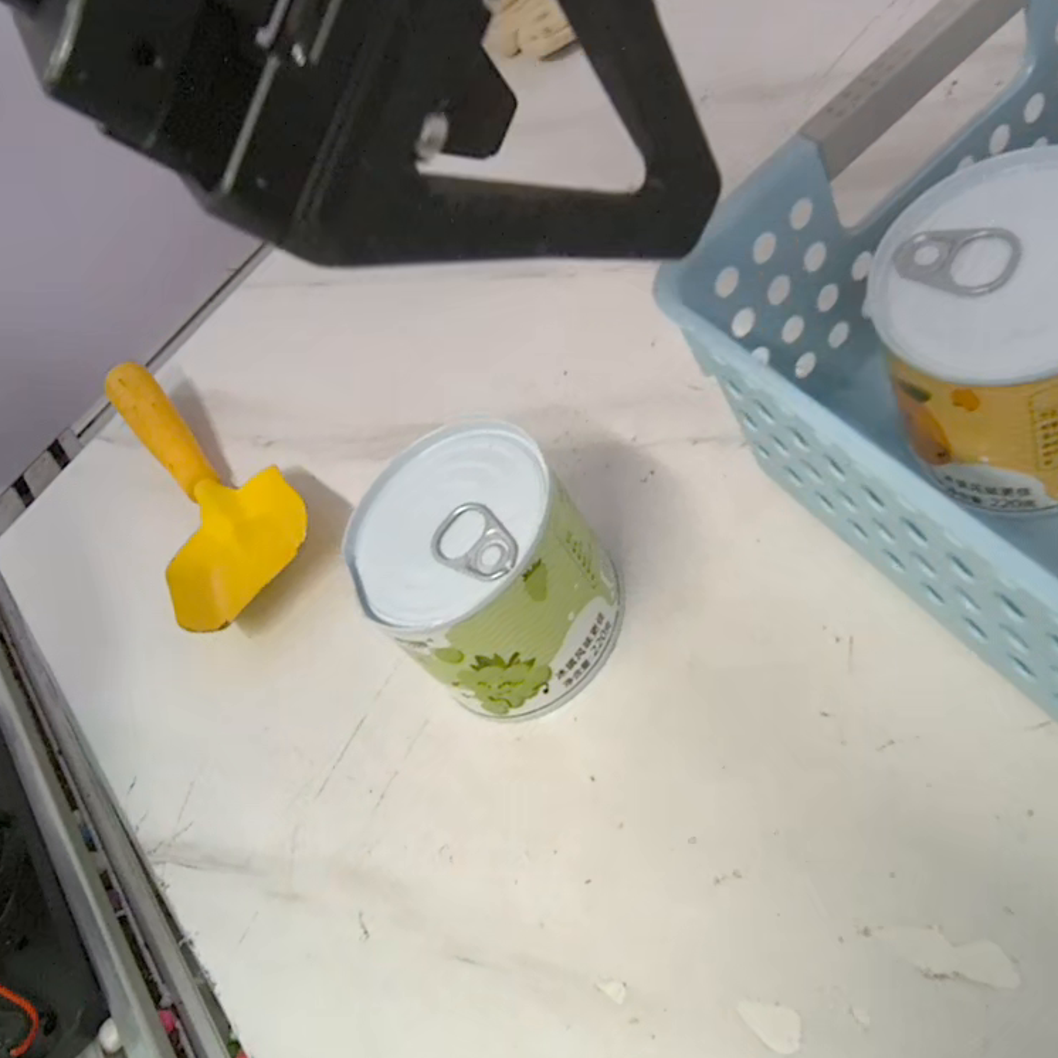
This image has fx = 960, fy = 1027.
Query: Edge to edge, how wide is the green-labelled can at 471,548?
Result: 6.8 cm
Query: Compute the depth of the yellow can at 1020,294 in camera coordinates.
Result: 25.1 cm
